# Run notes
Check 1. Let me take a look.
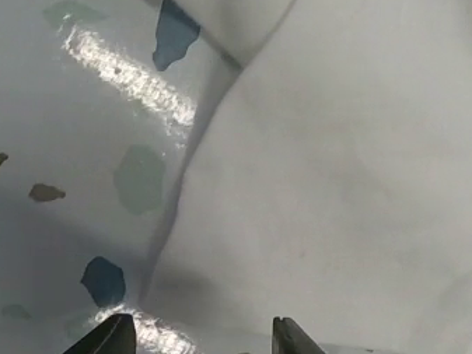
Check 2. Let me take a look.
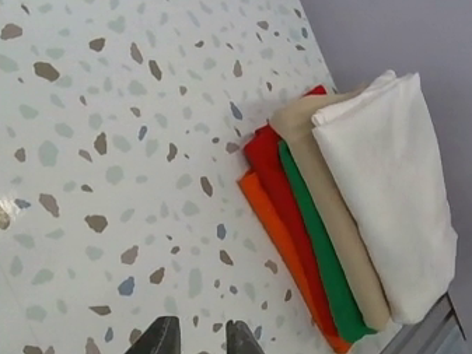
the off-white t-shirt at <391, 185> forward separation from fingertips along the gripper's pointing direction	12.3 inches
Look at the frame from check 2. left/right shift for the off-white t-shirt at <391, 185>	6.6 inches right
